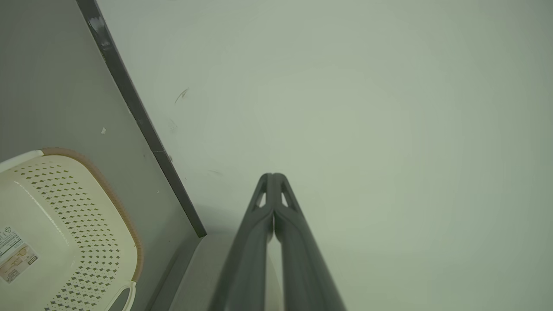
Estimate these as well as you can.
The basket at pixel (77, 224) lies at roughly thirty-nine centimetres from the camera.
The spot at pixel (462, 68) lies at roughly forty-one centimetres from the camera.
The spot at pixel (325, 72) lies at roughly forty-seven centimetres from the camera.
The spot at pixel (109, 20) lies at roughly forty-five centimetres from the camera.
The spot at pixel (74, 95) lies at roughly forty-three centimetres from the camera.
The spot at pixel (306, 44) lies at roughly forty-four centimetres from the camera.
